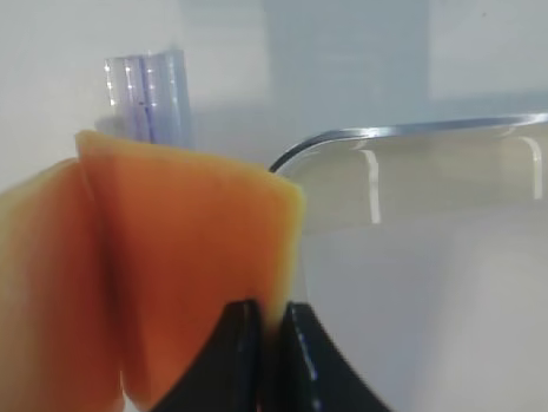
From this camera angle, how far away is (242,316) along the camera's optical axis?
10.8cm

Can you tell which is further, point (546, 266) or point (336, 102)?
point (546, 266)

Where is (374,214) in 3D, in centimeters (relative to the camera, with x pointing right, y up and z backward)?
(3.3, -0.3, -19.4)

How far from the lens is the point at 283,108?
181 millimetres

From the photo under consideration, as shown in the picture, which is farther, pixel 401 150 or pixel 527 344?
pixel 527 344

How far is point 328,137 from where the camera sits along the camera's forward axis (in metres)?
0.184

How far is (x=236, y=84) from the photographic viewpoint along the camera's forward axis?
0.583 ft

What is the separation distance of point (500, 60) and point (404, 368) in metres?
0.110

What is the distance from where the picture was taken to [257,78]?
0.178 meters

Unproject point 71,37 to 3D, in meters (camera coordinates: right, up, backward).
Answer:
(-0.060, 0.050, -0.169)

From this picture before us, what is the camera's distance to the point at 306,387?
0.085m

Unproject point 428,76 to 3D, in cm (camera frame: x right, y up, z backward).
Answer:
(4.9, 4.1, -18.2)

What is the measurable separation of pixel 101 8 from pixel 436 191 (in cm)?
12.0

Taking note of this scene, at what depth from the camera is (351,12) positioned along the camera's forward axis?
6.89 inches

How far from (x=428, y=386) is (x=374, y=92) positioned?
0.108m

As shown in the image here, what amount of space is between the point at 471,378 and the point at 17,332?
16.5 centimetres

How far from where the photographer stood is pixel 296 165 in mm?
186

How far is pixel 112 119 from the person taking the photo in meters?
0.177

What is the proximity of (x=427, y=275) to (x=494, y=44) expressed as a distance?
79 mm

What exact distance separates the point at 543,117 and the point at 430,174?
0.040 meters
